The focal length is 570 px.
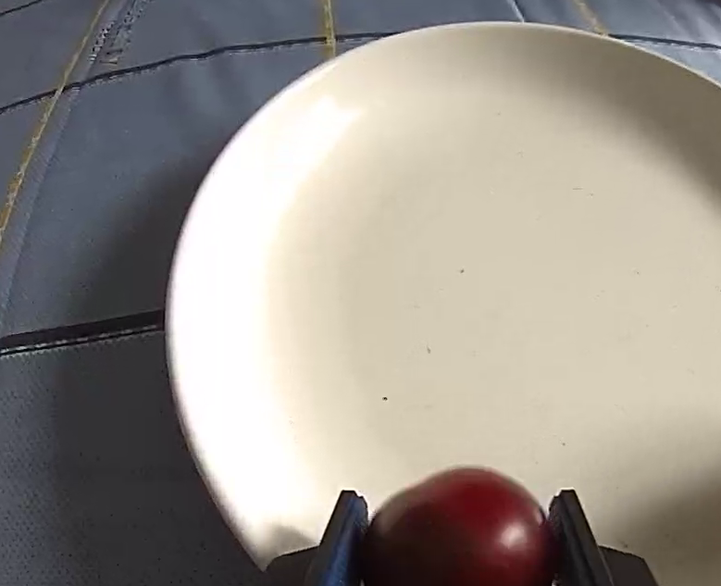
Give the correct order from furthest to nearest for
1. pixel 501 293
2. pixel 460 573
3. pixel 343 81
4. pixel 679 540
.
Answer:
pixel 343 81
pixel 501 293
pixel 679 540
pixel 460 573

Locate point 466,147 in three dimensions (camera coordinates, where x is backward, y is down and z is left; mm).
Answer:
(-214, -57, -39)

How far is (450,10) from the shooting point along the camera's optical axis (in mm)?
299

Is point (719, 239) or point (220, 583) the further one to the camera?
point (719, 239)

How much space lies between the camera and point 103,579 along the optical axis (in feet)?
0.47

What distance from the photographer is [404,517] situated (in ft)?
0.31

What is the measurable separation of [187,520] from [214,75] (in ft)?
0.69

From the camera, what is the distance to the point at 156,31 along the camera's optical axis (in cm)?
30.4

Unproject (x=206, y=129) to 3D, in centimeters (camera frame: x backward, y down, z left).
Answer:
(-24.5, -7.5, 7.1)

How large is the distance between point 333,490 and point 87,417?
9.2cm

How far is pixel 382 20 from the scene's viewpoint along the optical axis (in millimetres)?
293

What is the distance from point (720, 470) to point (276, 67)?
0.853ft

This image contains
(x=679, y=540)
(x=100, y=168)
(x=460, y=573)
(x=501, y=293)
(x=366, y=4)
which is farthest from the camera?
(x=366, y=4)

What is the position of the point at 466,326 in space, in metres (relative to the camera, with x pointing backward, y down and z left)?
(-0.173, 0.010, -0.033)

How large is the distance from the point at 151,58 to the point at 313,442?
0.25 meters

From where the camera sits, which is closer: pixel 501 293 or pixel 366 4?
pixel 501 293

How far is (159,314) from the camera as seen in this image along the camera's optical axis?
192 millimetres

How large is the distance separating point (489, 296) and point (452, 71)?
101 millimetres

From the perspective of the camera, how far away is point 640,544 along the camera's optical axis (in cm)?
13.1

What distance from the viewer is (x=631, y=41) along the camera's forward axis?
0.29 meters

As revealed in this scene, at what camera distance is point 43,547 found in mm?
148

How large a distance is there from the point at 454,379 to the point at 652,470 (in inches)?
2.57

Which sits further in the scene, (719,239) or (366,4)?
(366,4)
